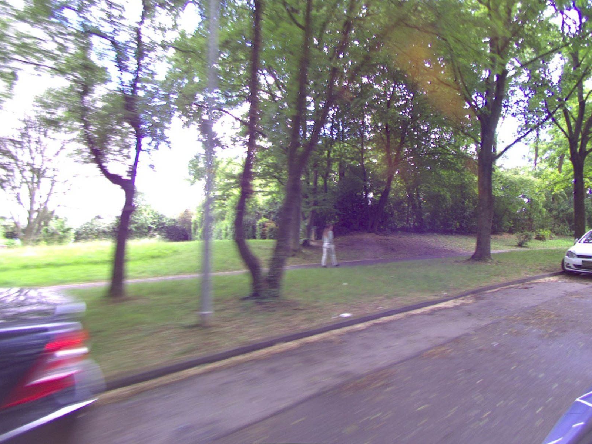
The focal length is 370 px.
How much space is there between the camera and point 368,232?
25.1m

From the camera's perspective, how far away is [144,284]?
8.68 m

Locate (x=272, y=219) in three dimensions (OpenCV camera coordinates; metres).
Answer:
(-1.81, -0.18, 27.76)

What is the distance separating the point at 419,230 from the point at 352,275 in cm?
1952

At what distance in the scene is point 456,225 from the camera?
29.8 m

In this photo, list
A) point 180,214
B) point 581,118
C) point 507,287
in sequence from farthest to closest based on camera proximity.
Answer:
point 180,214 → point 581,118 → point 507,287

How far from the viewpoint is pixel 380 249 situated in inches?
780

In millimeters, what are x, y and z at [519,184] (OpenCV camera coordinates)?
(17917, -2918, 29565)

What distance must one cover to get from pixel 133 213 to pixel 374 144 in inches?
955

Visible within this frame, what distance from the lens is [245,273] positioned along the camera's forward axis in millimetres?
10430

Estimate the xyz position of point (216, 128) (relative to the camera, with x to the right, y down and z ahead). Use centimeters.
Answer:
(-112, -126, 515)

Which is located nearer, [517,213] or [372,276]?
[372,276]

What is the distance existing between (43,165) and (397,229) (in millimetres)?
23981

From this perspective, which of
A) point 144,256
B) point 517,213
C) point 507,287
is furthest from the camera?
point 517,213

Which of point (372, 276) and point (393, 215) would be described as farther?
point (393, 215)

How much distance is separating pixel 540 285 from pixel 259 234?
19.1 meters

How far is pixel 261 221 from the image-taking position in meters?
26.0

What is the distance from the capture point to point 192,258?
14381 millimetres

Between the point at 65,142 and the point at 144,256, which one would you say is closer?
the point at 65,142

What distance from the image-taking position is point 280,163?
21.7 m

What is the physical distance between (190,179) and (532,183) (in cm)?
2495

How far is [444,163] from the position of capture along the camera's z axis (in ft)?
73.2

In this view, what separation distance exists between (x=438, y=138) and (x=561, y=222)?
1849cm
